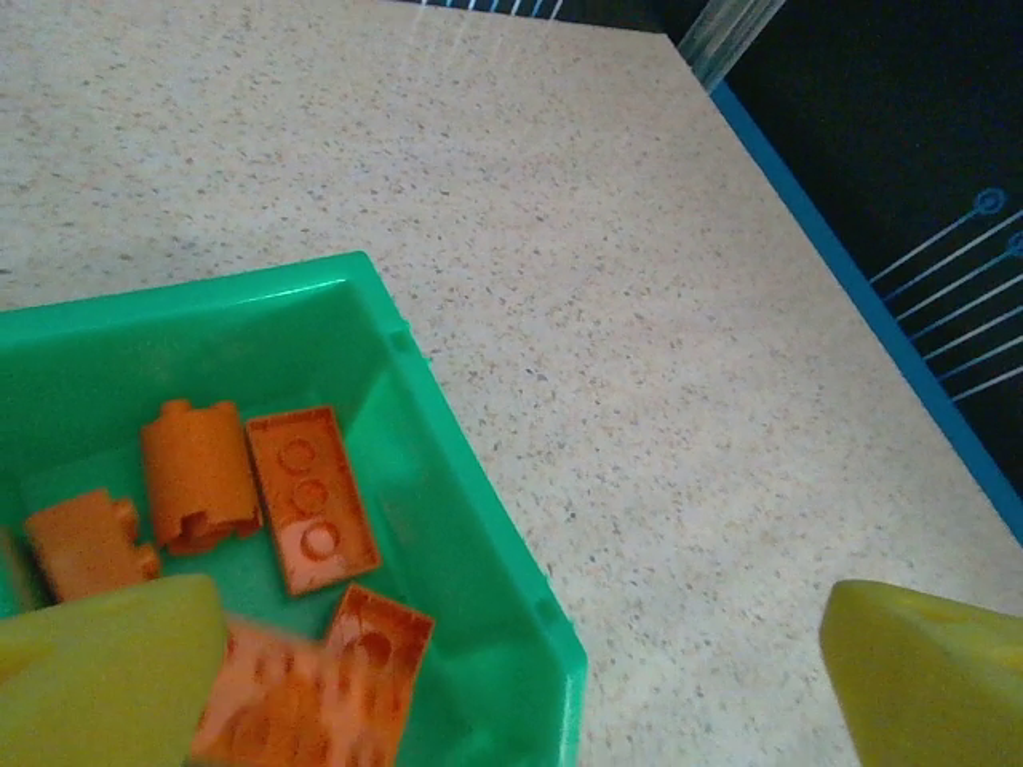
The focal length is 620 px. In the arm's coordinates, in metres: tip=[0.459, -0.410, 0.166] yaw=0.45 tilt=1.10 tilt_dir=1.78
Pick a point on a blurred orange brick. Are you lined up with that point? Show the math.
Blurred orange brick: pixel (304, 695)
Spot straight below the gripper: (355, 688)
Gap right in the picture ≈ -0.014 m
Gap up in the picture ≈ -0.002 m
Picture right, in the arm's axes = (cos(yaw), sin(yaw)) = (cos(0.45), sin(0.45)) = (0.900, 0.435)
Picture up, in the arm's axes = (-sin(yaw), cos(yaw)) = (-0.435, 0.900)
Move = gap right * picture right + gap up * picture up = -0.014 * (0.900, 0.435) + (-0.002) * (-0.435, 0.900) = (-0.012, -0.008) m
Goal = tip + move = (0.459, -0.410) + (-0.012, -0.008) = (0.447, -0.418) m
Length of the move = sqrt((-0.012)^2 + (-0.008)^2) = 0.014 m
Lined up (within 0.02 m)? 0.014 < 0.02, so yes
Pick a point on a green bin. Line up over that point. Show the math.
Green bin: pixel (464, 528)
Spot straight below the gripper: (355, 688)
Gap right in the picture ≈ 0.019 m
Gap up in the picture ≈ 0.041 m
Picture right, in the arm's axes = (cos(yaw), sin(yaw)) = (cos(0.45), sin(0.45)) = (0.900, 0.435)
Picture up, in the arm's axes = (-sin(yaw), cos(yaw)) = (-0.435, 0.900)
Move = gap right * picture right + gap up * picture up = 0.019 * (0.900, 0.435) + 0.041 * (-0.435, 0.900) = (-0.001, 0.045) m
Goal = tip + move = (0.459, -0.410) + (-0.001, 0.045) = (0.458, -0.365) m
Length of the move = sqrt((-0.001)^2 + 0.045^2) = 0.045 m
Lined up already (within 0.02 m)? 0.045 >= 0.02, so no
